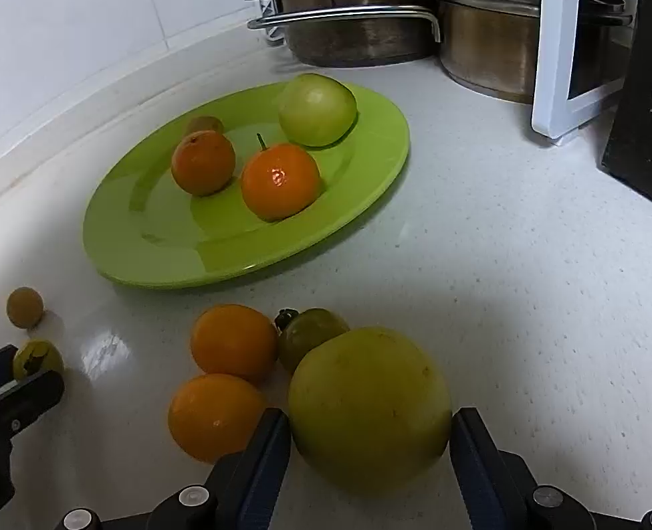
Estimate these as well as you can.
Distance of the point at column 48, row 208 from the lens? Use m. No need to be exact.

0.32m, roughly.

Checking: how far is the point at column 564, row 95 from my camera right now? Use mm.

I'd estimate 205mm.

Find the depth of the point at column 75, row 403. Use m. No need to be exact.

Maybe 0.17m.

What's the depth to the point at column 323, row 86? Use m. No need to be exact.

It's 0.24m away.

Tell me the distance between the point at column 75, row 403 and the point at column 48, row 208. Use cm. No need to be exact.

~24cm

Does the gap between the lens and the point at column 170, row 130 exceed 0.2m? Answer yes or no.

Yes

